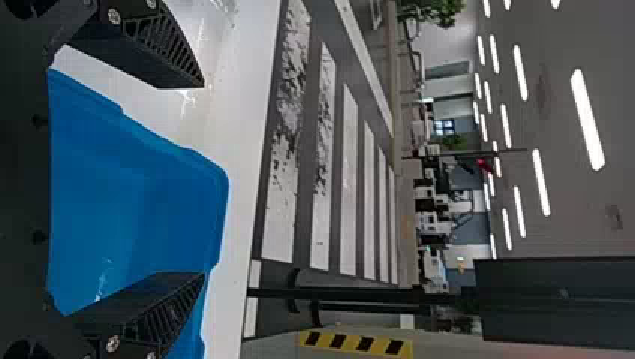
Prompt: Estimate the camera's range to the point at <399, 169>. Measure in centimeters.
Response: 697.8

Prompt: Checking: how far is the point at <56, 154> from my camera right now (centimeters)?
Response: 30.5

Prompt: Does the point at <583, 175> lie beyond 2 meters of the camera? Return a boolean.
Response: True

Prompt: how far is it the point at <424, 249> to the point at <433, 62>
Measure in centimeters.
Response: 582.3

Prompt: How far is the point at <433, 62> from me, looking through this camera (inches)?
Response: 403.5

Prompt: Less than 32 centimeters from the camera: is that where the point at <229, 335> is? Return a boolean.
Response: False

